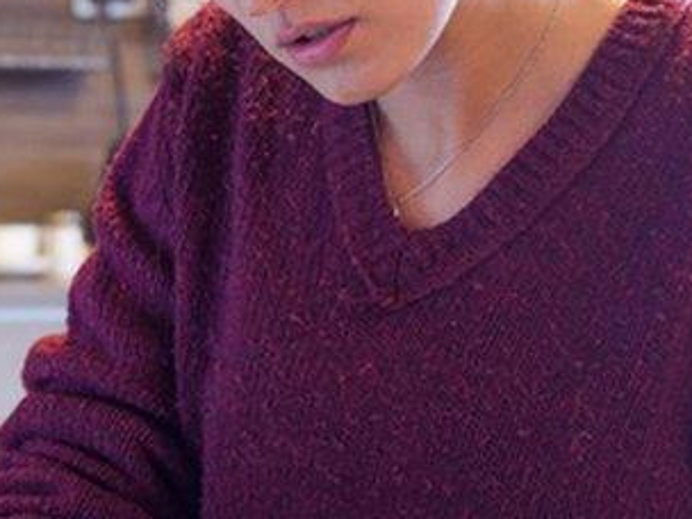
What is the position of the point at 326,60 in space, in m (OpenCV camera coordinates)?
(-0.01, -0.11, 1.26)

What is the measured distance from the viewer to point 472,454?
1307 mm

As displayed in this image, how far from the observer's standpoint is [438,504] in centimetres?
132

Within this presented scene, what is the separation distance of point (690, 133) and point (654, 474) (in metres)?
0.19

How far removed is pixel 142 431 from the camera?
4.70ft

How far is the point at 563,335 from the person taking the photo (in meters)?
1.30

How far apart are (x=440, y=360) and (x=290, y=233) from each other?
5.5 inches

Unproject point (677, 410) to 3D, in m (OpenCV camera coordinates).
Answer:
(0.18, 0.08, 1.28)

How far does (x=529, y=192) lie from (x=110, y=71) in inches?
112

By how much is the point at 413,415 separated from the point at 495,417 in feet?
0.16

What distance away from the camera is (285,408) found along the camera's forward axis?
136cm

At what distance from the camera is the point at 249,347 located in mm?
1385

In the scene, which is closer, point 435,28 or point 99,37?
point 435,28

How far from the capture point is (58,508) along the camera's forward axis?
137 centimetres

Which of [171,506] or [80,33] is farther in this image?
[80,33]

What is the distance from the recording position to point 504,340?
1303 mm

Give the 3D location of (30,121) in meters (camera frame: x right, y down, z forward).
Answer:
(-0.54, -0.24, 4.00)

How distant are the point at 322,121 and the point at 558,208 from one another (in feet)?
0.62

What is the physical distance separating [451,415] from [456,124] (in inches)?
6.9

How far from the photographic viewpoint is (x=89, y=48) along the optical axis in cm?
404
